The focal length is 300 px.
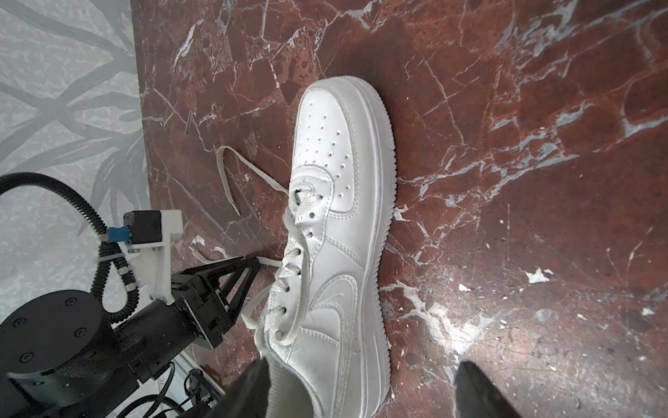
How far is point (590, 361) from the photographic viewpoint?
0.561ft

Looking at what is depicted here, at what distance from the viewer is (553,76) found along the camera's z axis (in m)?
0.163

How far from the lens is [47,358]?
220mm

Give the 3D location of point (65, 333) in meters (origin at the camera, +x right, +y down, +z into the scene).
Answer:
(-0.186, 0.081, 0.232)

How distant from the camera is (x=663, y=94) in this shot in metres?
0.134

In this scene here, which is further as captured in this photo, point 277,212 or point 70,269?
point 70,269

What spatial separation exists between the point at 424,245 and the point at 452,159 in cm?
6.7

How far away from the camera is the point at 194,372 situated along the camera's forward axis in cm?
60.1

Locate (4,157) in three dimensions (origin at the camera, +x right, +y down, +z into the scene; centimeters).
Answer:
(-55.7, -8.5, 56.6)

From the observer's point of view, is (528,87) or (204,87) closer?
(528,87)

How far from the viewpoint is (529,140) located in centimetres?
17.6

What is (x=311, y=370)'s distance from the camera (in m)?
0.212

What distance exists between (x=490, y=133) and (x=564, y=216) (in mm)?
64

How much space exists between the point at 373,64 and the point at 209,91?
0.929 ft

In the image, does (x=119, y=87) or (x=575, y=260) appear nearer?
(x=575, y=260)

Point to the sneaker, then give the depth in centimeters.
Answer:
(334,227), 21.6 centimeters

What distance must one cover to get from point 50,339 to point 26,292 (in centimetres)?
53.3

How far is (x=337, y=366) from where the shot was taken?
0.223 metres
